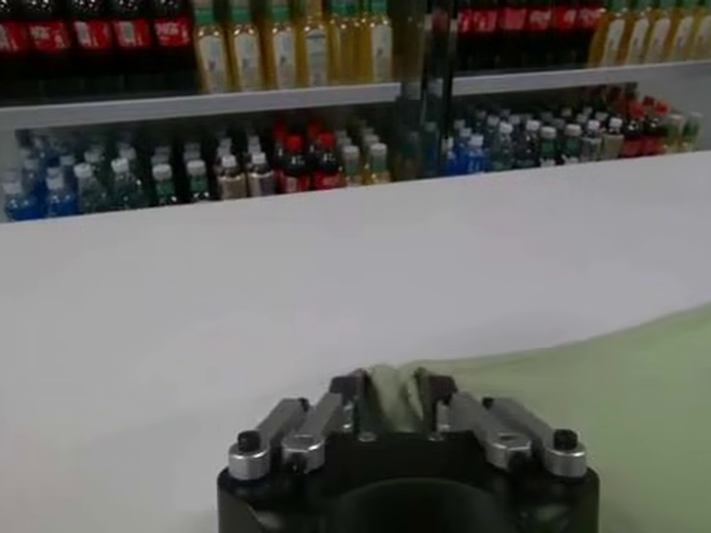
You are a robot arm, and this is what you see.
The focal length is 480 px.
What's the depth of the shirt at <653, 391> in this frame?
About 25.0 centimeters from the camera.
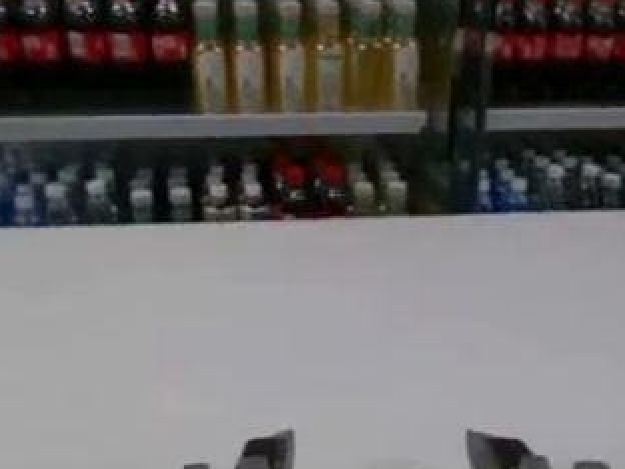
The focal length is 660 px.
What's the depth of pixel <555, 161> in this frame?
About 151.6 centimeters from the camera.
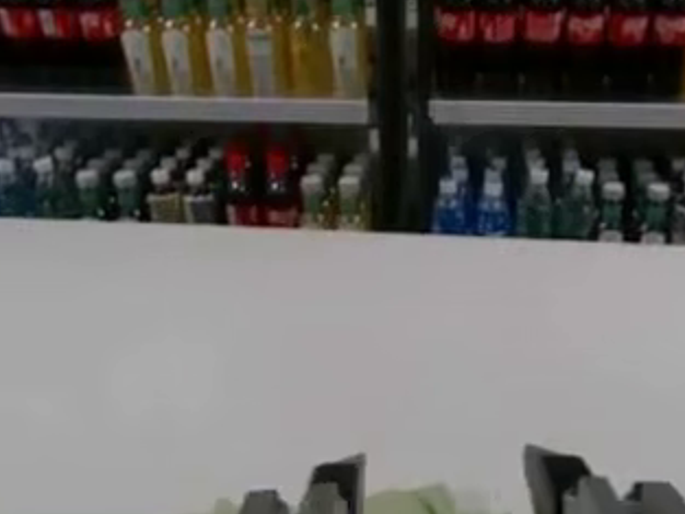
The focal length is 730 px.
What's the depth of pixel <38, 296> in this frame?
About 53.8 centimeters from the camera.
